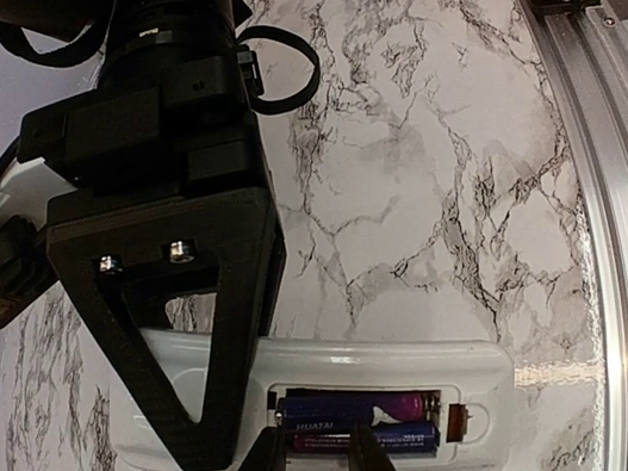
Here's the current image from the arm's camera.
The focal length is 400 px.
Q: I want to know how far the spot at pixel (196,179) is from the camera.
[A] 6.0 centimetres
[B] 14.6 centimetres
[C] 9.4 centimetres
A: C
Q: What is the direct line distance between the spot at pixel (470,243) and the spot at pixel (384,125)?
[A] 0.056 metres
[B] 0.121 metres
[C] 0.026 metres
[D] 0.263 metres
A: B
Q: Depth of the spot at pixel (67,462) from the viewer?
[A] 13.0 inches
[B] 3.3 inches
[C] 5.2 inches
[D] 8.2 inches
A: A
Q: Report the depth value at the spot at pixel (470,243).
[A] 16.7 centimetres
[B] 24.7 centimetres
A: B
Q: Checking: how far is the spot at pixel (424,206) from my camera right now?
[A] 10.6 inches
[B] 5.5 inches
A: A
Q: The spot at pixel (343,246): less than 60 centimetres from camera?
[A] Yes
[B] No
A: A
